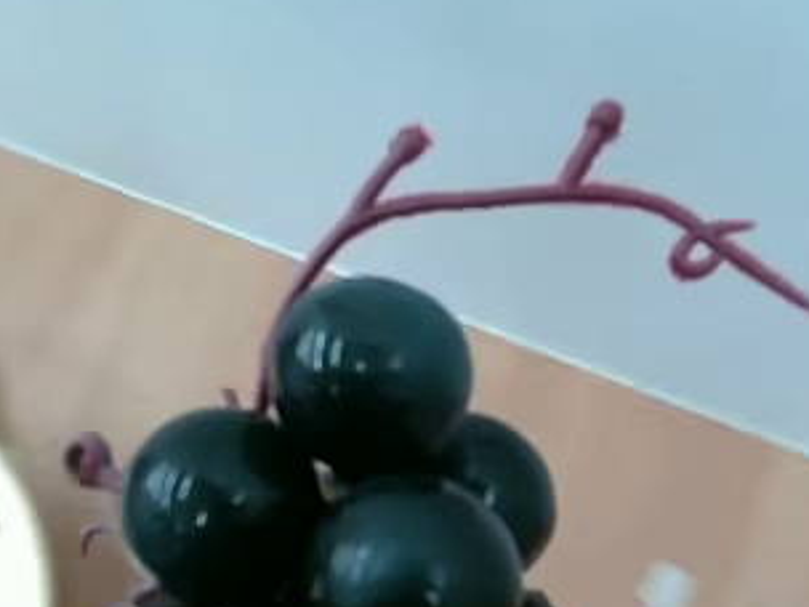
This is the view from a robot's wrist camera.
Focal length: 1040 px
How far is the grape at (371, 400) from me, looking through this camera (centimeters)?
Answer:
10.5 centimeters
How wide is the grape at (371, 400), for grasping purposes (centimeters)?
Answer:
2.1 centimeters
